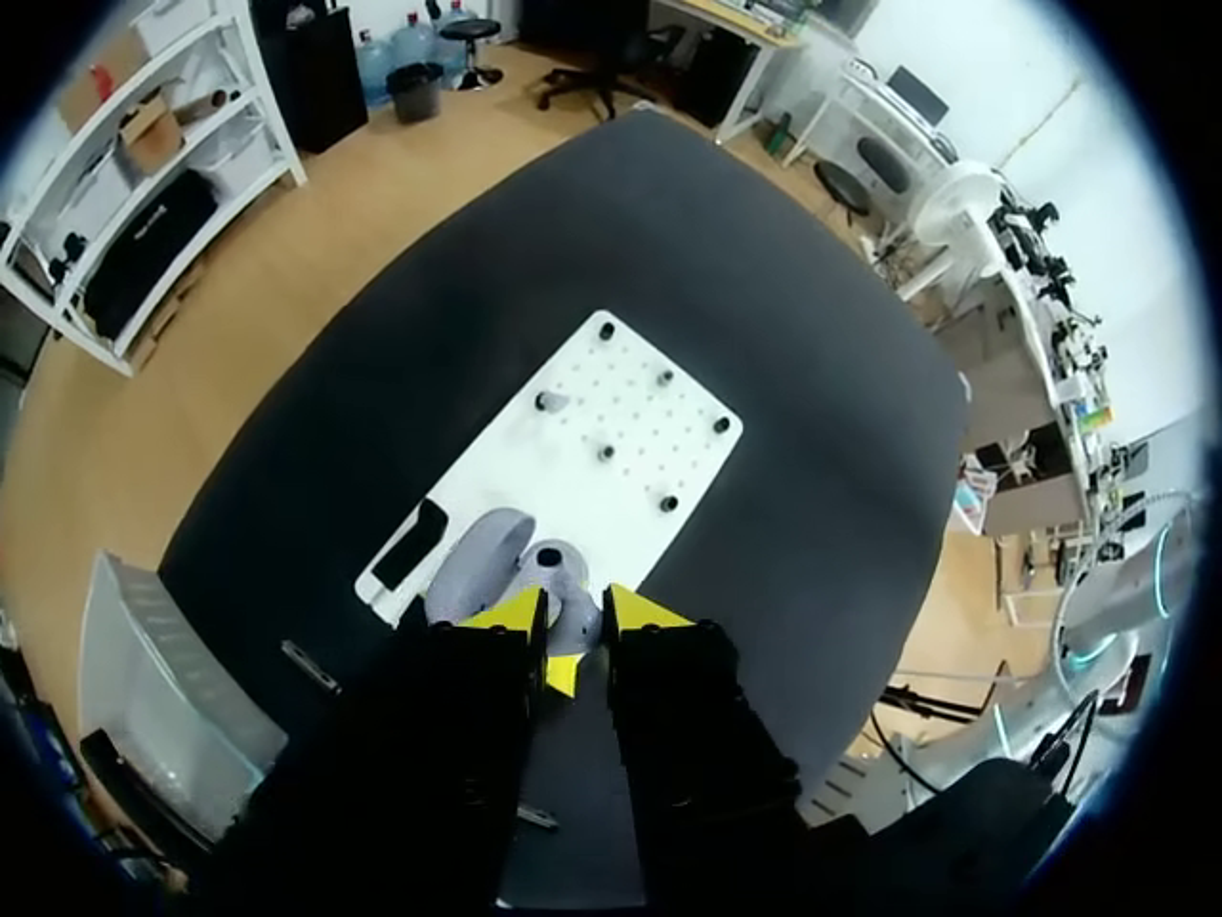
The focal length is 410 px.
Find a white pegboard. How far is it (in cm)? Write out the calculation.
Pixel: (537, 463)
Endpoints: (475, 442), (638, 586)
Apparent size = √((638 - 475)² + (586 - 442)²) = 217 px
Physical size ≈ 15.9 cm
Distance from the camera = focal length × physical size / apparent size = 410 × 15.9 / 217 = 30.0 cm
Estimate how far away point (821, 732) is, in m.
0.280
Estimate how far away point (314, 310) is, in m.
1.053
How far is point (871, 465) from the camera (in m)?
0.356
